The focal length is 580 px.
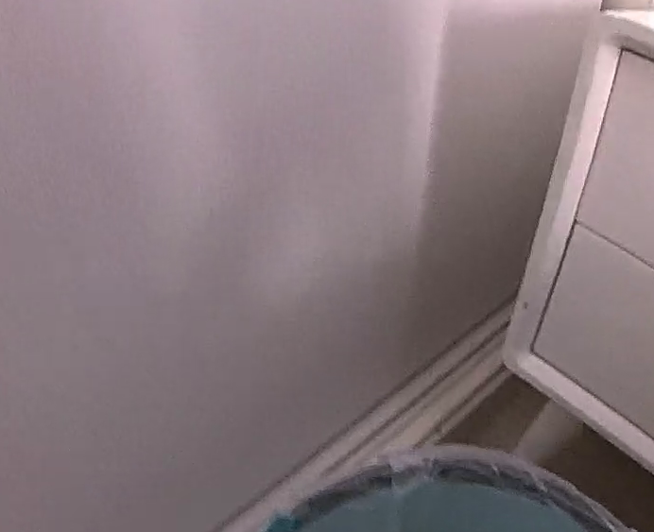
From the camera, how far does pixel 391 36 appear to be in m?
0.340

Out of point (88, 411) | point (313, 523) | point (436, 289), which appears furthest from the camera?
point (436, 289)

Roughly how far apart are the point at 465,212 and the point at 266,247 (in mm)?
221

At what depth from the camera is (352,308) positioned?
456 millimetres

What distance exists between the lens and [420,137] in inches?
16.22

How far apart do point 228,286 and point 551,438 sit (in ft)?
1.473

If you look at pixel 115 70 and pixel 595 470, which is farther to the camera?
pixel 595 470

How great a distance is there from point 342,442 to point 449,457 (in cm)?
25.6

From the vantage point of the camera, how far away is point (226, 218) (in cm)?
32.6

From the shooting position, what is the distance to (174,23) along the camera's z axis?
0.807ft

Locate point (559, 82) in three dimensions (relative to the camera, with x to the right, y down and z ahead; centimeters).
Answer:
(21.8, -18.6, 51.9)

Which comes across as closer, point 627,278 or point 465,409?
point 627,278

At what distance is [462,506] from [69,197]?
261 millimetres

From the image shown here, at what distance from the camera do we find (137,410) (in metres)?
0.344

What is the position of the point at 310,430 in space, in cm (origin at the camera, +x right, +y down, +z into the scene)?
(-1.5, 14.3, 49.9)

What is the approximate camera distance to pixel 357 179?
38.6 centimetres

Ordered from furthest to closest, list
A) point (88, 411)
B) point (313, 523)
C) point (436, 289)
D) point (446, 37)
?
point (436, 289), point (446, 37), point (88, 411), point (313, 523)

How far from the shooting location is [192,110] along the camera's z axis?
27.7 centimetres

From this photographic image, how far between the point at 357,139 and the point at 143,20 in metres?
0.168

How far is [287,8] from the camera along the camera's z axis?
0.282 meters

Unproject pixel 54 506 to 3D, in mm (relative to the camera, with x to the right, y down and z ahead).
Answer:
(-177, 146, 323)

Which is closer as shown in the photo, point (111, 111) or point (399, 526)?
point (111, 111)

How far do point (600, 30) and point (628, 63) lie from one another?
0.022 meters
